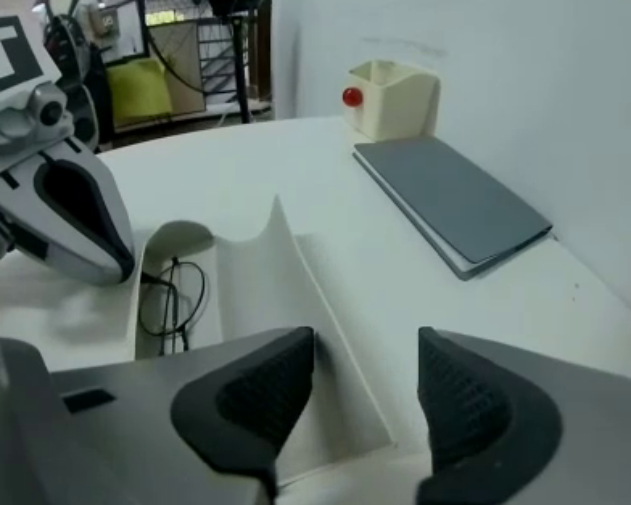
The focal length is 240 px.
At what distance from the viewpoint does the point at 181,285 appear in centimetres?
18.8

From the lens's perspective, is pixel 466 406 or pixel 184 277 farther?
pixel 184 277

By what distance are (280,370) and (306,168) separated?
25.6cm

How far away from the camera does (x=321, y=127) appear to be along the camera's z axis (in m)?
0.38

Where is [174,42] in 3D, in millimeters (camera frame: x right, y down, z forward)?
(-1527, -1971, 1776)

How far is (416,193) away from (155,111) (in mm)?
2920

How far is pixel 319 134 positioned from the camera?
366 mm

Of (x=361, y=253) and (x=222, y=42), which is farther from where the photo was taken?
(x=222, y=42)

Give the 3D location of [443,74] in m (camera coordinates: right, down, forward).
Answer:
(0.194, -0.276, 0.282)

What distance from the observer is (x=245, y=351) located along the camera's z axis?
8.6 centimetres

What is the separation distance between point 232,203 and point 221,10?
43.68 inches

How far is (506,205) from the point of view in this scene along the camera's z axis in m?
0.22

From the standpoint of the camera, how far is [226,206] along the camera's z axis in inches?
9.78

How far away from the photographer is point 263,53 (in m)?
2.09

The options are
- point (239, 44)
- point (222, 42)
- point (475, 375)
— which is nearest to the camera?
point (475, 375)

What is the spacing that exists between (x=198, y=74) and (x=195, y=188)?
2.83 metres

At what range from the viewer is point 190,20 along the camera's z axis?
1.69 metres

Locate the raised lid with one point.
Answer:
[313, 324]
